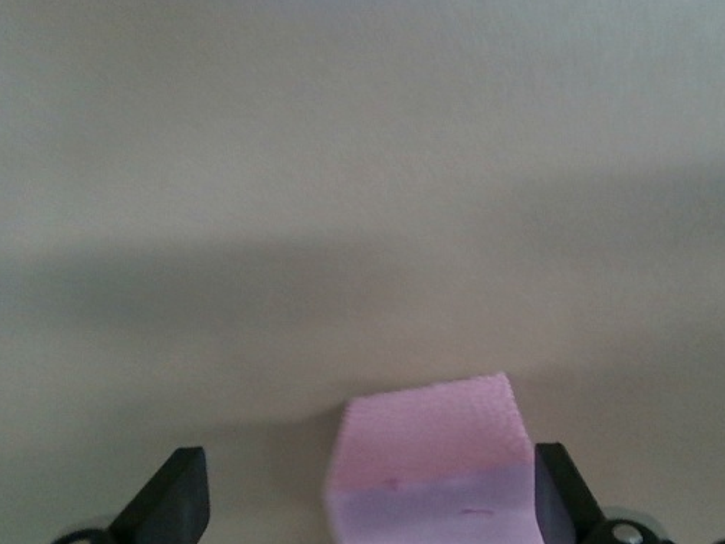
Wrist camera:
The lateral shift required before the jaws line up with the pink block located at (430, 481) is 16 mm right.
